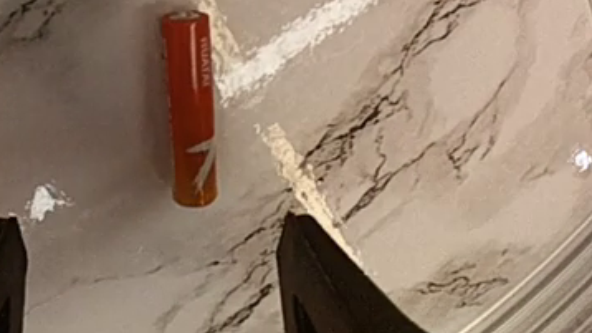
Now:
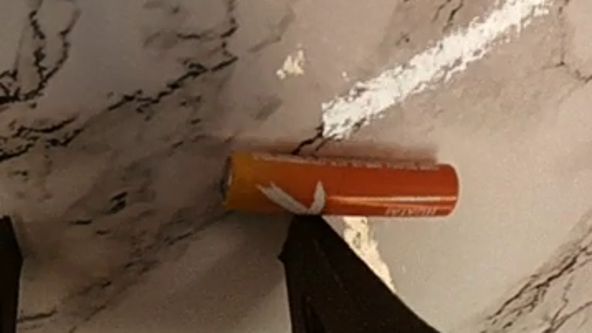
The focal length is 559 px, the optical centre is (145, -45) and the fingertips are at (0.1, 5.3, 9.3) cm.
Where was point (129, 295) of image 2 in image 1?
out of view
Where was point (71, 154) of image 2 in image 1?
out of view
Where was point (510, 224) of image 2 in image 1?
[281, 67]
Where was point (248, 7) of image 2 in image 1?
out of view
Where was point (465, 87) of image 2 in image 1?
out of view
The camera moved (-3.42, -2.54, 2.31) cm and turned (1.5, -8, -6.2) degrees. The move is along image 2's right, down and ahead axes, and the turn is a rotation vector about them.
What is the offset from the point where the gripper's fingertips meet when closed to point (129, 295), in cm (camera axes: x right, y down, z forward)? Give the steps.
Match in image 1: out of view, so can't triangulate
Depth by eye ≈ 9.7 cm
Right of the camera ≈ -0.3 cm
Down from the camera ≈ 6.7 cm
From the fingertips = (right, down, depth) − fingertips = (-0.3, 6.7, 9.7) − (0.1, 5.3, 9.3) = (-0.4, 1.4, 0.4) cm
Between the fingers? maybe
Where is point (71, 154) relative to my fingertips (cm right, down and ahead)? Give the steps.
Match in image 1: out of view, so can't triangulate
Depth by eye ≈ 9.5 cm
Right of the camera = (x − centre x) × depth ÷ focal length = (71 − 145) × 9.5 ÷ 559 = -1.3 cm
Down from the camera = (y − centre y) × depth ÷ focal length = (154 − (-45)) × 9.5 ÷ 559 = 3.4 cm
From the fingertips = (right, down, depth) − fingertips = (-1.3, 3.4, 9.5) − (0.1, 5.3, 9.3) = (-1.4, -1.9, 0.2) cm
Between the fingers? maybe
